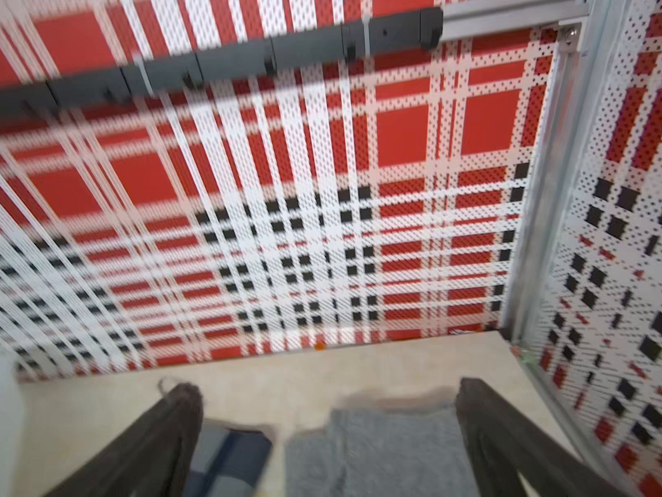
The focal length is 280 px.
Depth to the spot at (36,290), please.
approx. 18.0 inches
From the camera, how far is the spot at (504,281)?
approx. 19.7 inches
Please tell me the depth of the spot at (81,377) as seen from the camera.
approx. 22.2 inches
